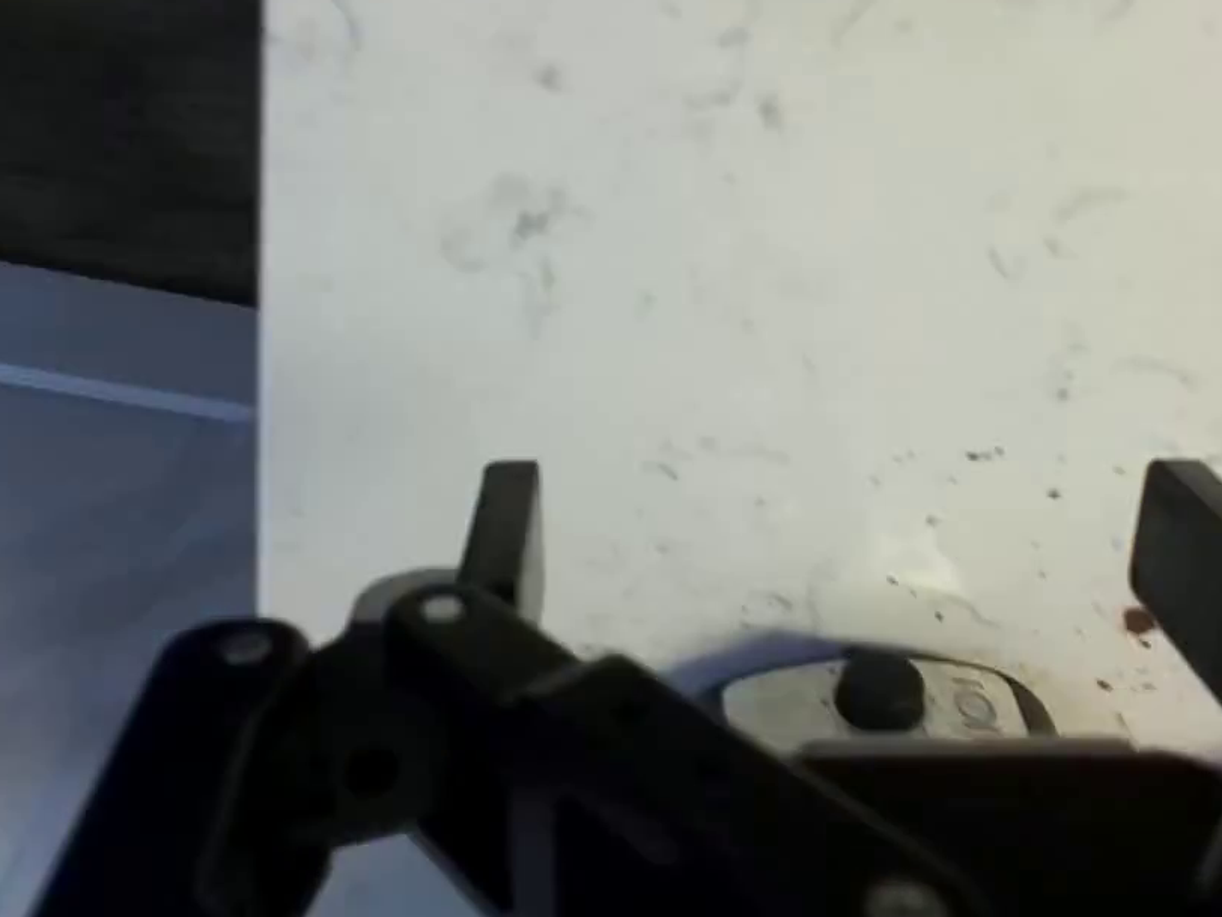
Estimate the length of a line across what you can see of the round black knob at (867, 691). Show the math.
Actual size ≈ 2.8 cm
Edge pixels: (835, 691), (924, 691)
Apparent size = 924 - 835 = 89 px
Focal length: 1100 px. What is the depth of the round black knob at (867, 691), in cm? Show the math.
Depth = focal length · actual size / apparent size = 1100 · 2.8 / 89 = 34.6 cm
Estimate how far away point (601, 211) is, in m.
0.315
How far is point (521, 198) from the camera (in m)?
0.312
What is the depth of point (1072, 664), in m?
0.415
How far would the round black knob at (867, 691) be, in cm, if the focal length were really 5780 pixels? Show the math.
Depth = focal length · actual size / apparent size = 5780 · 2.8 / 89 = 181.8 cm
